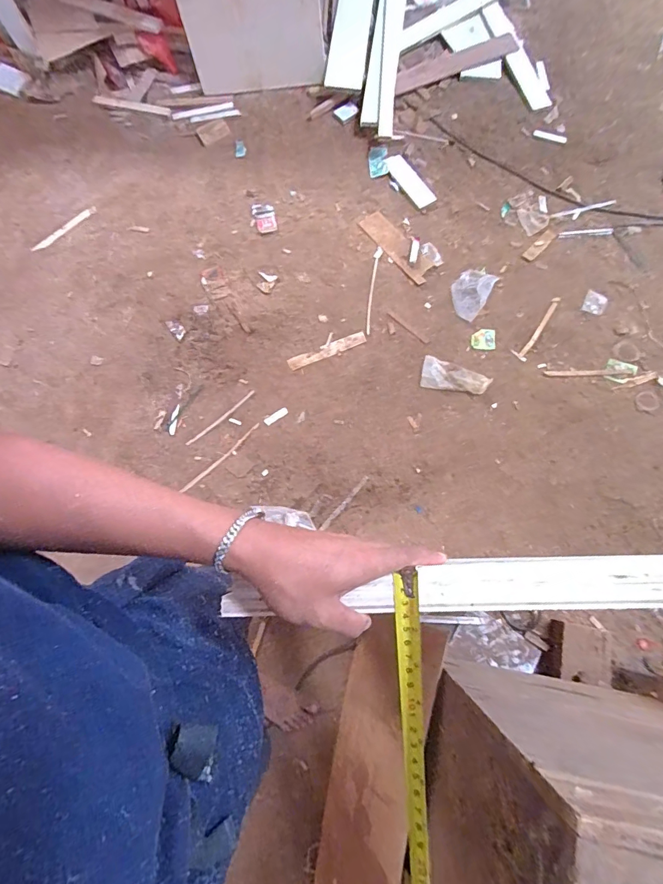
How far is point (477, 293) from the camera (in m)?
1.49
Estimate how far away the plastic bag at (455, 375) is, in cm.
140.5
